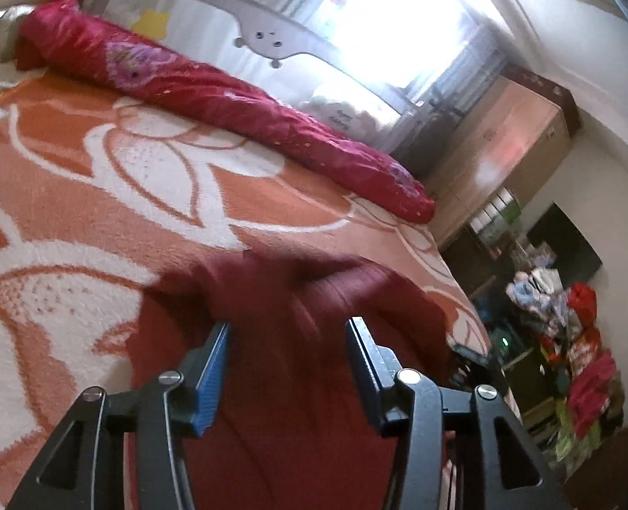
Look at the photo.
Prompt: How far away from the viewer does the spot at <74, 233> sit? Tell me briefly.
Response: Estimated at 25.8 cm.

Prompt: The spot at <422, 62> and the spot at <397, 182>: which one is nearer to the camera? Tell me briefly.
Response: The spot at <397, 182> is closer.

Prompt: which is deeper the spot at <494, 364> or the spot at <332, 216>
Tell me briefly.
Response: Farther: the spot at <332, 216>

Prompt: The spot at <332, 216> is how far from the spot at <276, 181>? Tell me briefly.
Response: approx 17.4 cm

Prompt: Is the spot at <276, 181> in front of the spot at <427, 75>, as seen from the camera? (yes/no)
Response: Yes.

